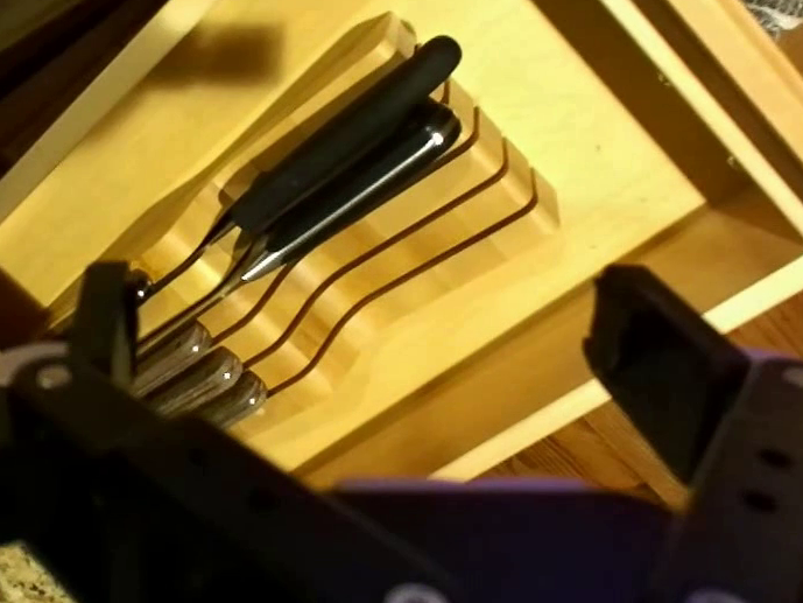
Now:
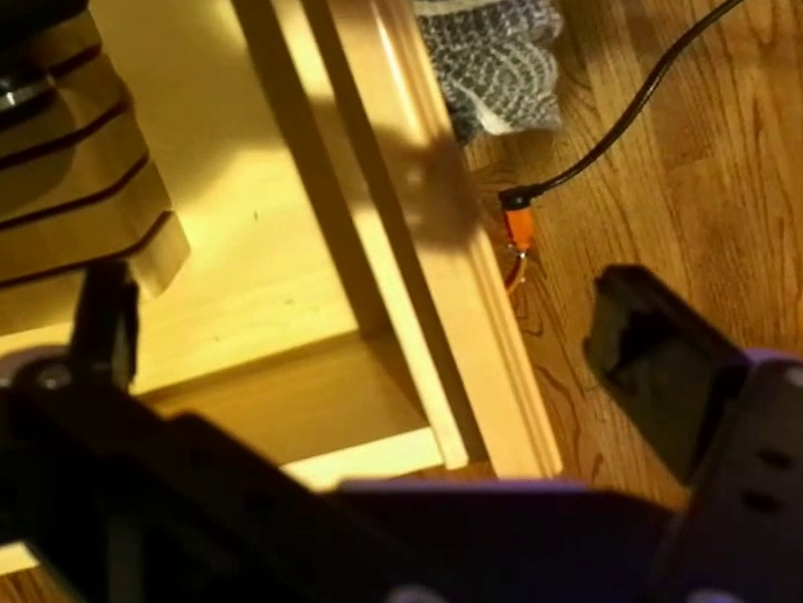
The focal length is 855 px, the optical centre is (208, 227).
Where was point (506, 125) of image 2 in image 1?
[800, 19]
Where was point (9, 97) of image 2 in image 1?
[436, 136]
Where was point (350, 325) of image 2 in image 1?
[698, 201]
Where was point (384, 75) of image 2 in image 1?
[720, 30]
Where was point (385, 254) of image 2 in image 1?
[741, 142]
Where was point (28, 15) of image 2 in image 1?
[432, 77]
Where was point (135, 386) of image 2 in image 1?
[532, 304]
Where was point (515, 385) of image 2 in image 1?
out of view
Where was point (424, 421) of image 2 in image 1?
out of view
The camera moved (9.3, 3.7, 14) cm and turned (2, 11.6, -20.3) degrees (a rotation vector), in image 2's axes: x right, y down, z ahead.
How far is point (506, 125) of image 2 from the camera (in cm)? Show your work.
Same point in image 1: (800, 19)
Lens distortion: small
Corrected for the turn = (800, 19) rotated by (-2, -11.6, 20.3) degrees = (599, 236)
Disparity in y = 236 - 125 = 111 px
Pixels from centre = 236 - 227 = 9 px
Depth = (focal length * move down - pixels from centre * move ahead) / disparity = (855 * 3.7 - 9 * 14) / 111 = (3163.5 - 126) / 111 = 3037.5 / 111 = 27.4 cm
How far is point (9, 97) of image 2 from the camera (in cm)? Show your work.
Same point in image 1: (436, 136)
Lens distortion: small
Corrected for the turn = (436, 136) rotated by (-2, -11.6, 20.3) degrees = (272, 220)
Disparity in x = 272 - 9 = 263 px
Pixels from centre = 272 - 208 = 64 px
Depth = (focal length * move right - pixels from centre * move ahead) / disparity = (855 * 9.3 - 64 * 14) / 263 = (7951.5 - 896) / 263 = 7055.5 / 263 = 26.8 cm
